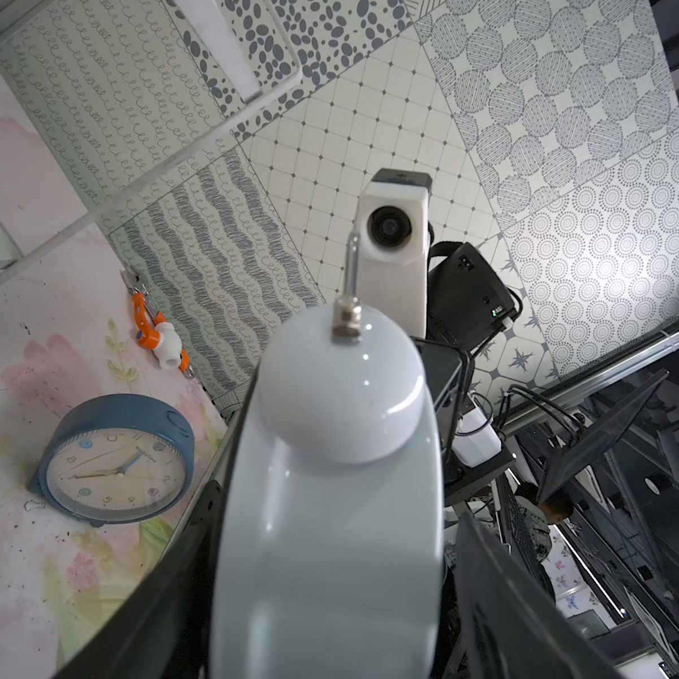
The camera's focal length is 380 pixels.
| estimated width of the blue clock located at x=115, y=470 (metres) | 0.12 |
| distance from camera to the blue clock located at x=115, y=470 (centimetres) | 35 |
